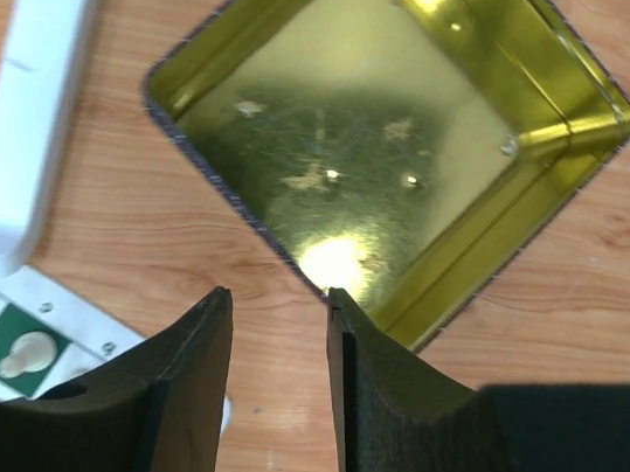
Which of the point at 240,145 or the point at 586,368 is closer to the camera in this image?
the point at 240,145

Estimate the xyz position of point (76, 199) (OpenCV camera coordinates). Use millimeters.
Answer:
(-122, -19, 254)

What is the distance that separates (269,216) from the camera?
266mm

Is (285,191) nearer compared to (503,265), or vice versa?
(503,265)

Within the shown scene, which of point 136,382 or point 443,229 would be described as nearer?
point 136,382

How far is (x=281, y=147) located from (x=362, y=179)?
0.155ft

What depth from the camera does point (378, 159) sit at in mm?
274

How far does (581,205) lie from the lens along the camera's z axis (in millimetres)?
298

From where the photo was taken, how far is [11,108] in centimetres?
22.9

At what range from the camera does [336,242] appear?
272mm

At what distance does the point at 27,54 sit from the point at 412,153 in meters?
0.20

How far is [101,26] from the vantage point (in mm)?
253

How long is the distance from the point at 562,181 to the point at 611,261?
8.1cm

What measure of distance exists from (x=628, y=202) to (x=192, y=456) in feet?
0.99

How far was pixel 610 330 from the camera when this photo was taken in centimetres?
30.3

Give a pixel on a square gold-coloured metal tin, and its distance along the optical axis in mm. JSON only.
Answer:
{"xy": [358, 132], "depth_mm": 272}

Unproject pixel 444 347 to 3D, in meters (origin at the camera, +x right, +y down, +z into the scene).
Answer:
(0.073, 0.063, 0.287)

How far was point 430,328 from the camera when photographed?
23.4 cm
